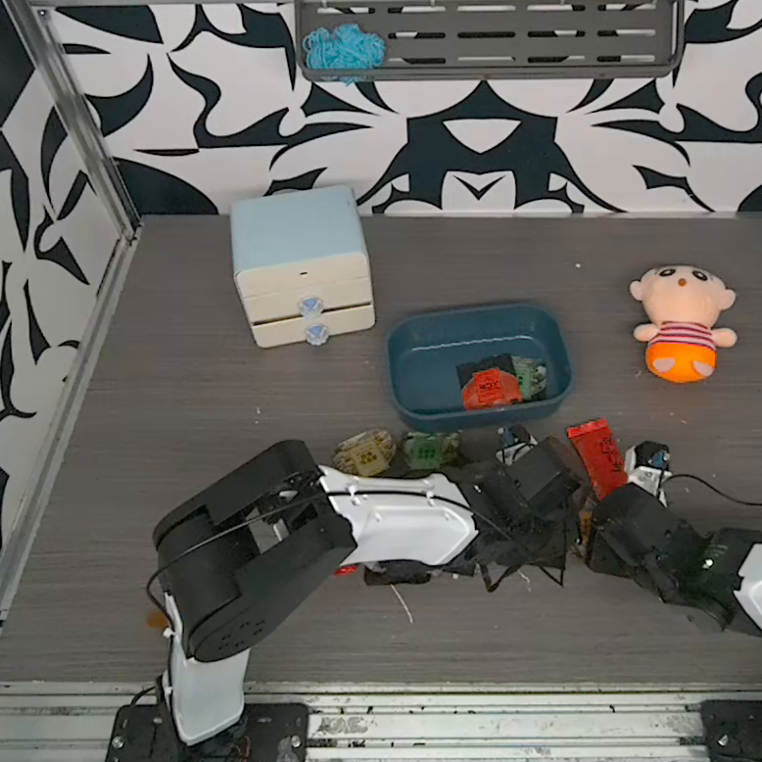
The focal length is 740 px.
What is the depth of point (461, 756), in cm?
74.9
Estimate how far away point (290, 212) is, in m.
1.012
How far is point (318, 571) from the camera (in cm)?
46.9
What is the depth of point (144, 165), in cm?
117.9
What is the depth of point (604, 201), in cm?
125.2
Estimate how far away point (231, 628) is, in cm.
45.6
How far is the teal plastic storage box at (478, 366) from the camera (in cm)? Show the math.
True size ≈ 24.8 cm
Edge pixels: (389, 366), (568, 366)
Size in pixels = 568 - 389 = 179 px
Depth = focal length × true size / size in pixels = 740 × 24.8 / 179 = 102.5 cm
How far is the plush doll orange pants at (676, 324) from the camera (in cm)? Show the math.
True size ≈ 11.7 cm
Edge pixels: (633, 328), (719, 319)
Size in pixels = √((719 - 633)² + (328 - 319)²) = 86 px
Depth = focal length × true size / size in pixels = 740 × 11.7 / 86 = 100.7 cm
